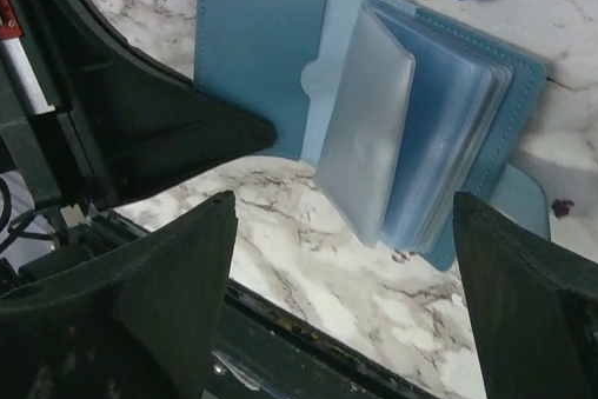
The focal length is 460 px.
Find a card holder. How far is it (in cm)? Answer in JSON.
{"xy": [280, 26], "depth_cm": 21.3}
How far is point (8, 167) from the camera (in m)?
0.186
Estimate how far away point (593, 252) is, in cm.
18.1
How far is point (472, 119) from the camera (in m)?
0.162
